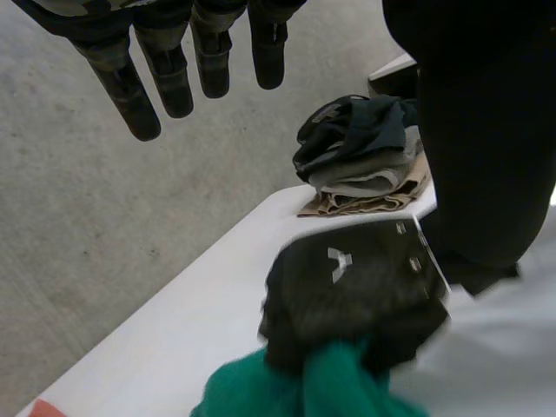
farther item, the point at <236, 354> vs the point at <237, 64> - the point at <237, 64>
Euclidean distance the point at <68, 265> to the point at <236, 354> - 37.7cm
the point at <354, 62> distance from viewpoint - 160.2cm
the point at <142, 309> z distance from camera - 67.7cm
